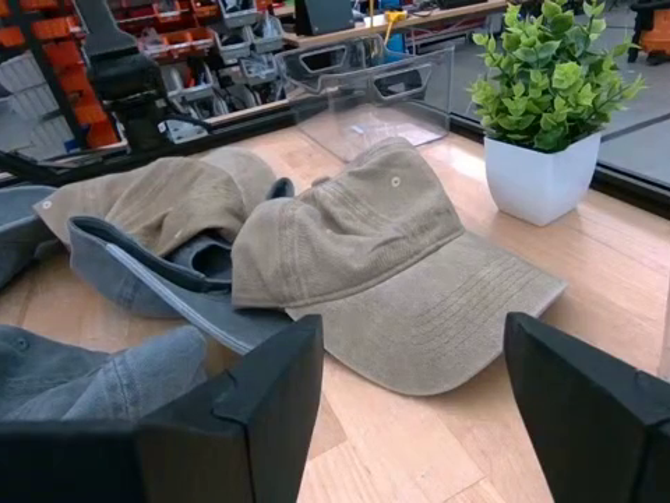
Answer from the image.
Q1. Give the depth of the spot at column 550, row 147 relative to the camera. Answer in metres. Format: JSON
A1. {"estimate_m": 0.320}

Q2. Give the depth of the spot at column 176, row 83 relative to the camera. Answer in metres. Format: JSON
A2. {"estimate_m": 2.177}

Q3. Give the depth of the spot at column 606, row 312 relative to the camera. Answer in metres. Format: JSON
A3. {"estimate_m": 0.270}

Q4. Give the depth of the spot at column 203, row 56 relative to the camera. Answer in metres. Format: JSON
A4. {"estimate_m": 2.232}

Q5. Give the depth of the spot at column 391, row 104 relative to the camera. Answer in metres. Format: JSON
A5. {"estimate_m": 0.526}

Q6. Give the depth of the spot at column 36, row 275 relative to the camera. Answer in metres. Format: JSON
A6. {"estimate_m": 0.449}

